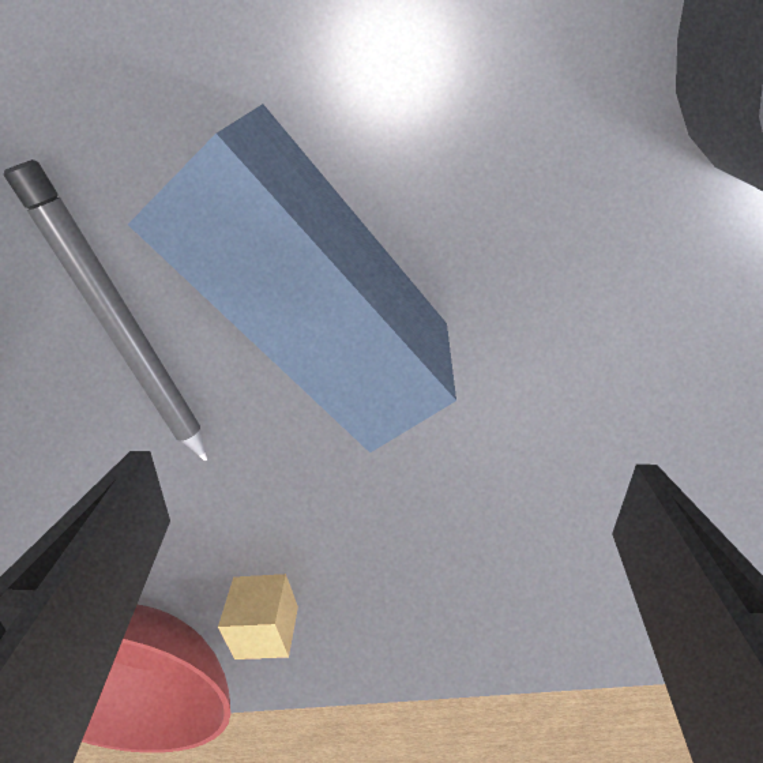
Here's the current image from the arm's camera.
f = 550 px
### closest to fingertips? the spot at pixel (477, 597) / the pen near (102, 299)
The pen near (102, 299) is the closer one.

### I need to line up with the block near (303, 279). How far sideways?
That's 2.1 centimetres left.

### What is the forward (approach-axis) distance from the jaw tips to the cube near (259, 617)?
7.7 centimetres.

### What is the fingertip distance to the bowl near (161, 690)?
About 28.3 centimetres.

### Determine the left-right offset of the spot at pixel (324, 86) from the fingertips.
About 1.9 centimetres left, I think.

